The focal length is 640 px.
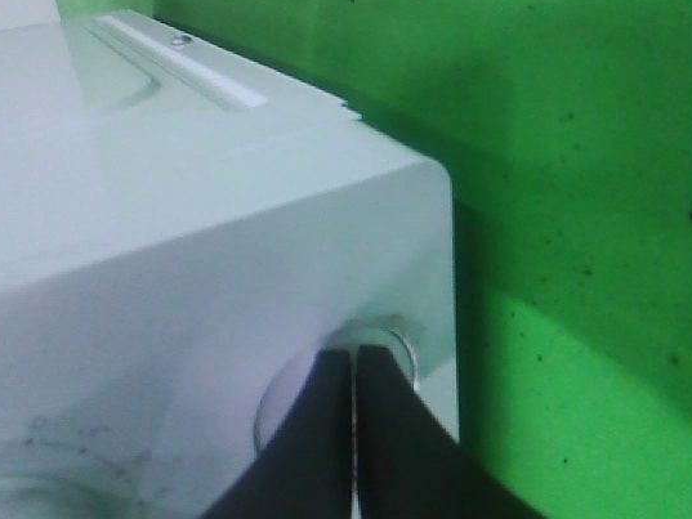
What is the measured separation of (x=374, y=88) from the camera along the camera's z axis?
0.17 metres

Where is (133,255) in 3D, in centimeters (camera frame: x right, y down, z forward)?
(-3.2, -0.1, 9.6)

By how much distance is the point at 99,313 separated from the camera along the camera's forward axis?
9.6cm

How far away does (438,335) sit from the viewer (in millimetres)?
132

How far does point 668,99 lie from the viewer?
9.3cm

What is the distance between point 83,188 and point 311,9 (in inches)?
3.79

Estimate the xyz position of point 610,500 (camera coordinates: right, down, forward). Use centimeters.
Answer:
(5.3, 4.8, 13.4)

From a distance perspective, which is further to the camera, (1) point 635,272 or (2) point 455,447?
(1) point 635,272

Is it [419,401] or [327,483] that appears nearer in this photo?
[327,483]

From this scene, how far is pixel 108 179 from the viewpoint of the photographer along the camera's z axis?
0.402 feet

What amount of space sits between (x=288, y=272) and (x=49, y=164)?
0.196 feet

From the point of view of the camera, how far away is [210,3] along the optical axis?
0.26 meters

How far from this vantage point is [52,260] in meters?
0.10

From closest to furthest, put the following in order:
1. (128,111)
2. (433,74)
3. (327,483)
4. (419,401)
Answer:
(327,483), (419,401), (433,74), (128,111)

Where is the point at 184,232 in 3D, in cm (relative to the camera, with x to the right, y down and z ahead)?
(-2.5, -0.4, 10.1)

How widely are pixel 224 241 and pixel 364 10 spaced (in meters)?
0.09

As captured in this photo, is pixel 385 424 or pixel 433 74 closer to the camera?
pixel 385 424

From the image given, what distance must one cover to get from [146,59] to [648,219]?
17.3cm

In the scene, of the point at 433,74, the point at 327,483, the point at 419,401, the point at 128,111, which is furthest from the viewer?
the point at 128,111

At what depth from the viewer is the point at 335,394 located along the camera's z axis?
0.326 ft

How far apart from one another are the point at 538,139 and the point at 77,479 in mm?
98

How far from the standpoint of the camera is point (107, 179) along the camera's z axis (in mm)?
123

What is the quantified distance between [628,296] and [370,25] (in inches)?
3.55
